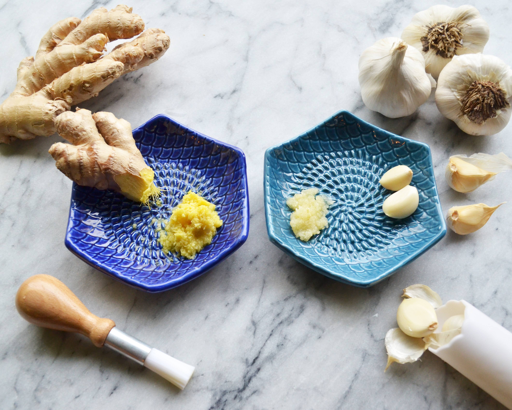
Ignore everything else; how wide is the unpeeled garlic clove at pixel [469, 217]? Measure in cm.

1.8 cm

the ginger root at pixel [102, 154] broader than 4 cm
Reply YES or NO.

YES

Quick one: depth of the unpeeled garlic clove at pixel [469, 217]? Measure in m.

0.386 m

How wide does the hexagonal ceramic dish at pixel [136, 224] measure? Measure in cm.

12.4 cm

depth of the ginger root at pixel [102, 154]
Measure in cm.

37.9 cm

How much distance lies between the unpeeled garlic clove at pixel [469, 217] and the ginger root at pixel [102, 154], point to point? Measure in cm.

24.0 cm

